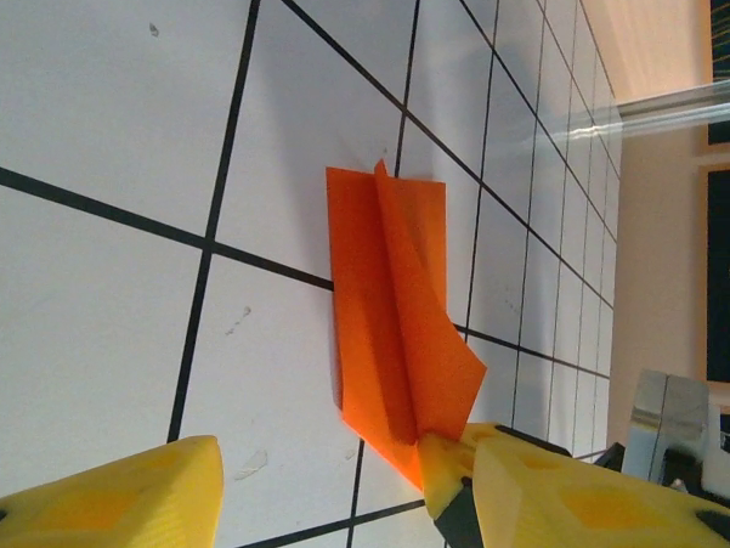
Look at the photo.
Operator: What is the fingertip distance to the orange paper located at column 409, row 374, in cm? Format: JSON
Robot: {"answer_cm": 14.6}
